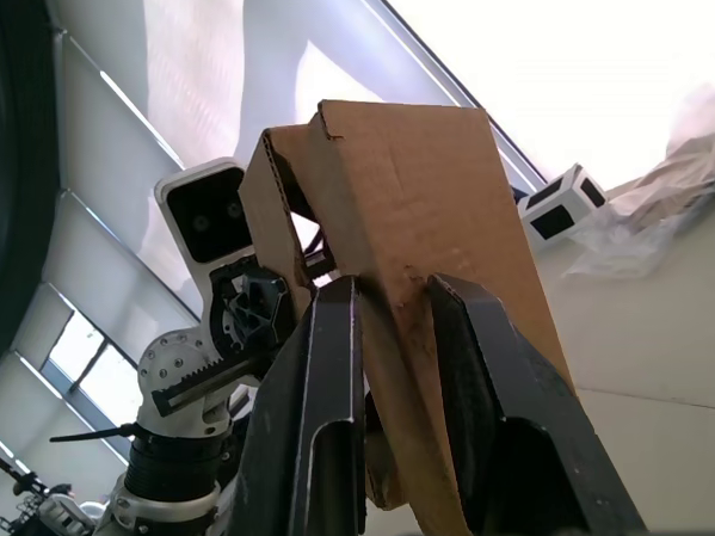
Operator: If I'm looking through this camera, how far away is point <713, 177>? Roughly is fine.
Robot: 44 centimetres
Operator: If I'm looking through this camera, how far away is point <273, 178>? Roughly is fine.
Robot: 13 centimetres
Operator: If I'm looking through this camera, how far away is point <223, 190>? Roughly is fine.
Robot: 23 centimetres
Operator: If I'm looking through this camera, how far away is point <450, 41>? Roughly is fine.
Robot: 96 centimetres
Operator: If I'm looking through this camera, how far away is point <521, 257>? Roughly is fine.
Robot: 13 centimetres
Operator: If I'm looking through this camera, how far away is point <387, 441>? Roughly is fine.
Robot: 12 centimetres
